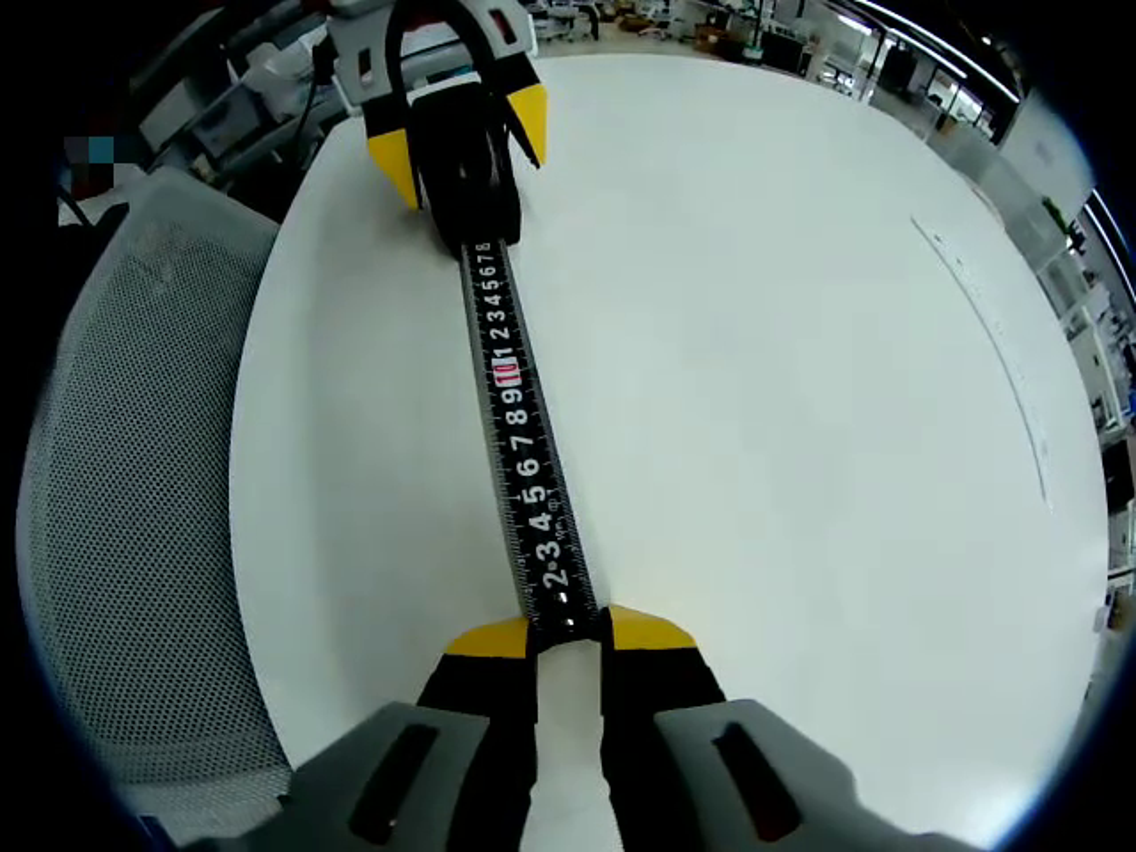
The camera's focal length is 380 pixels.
Determine the physical width of the tape measure at [538, 522]. (in inches) Return JSON. -> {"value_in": 0.9}
From the camera, how far is the tape measure at [538, 522], in inches? Return JSON. -> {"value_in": 4.9}
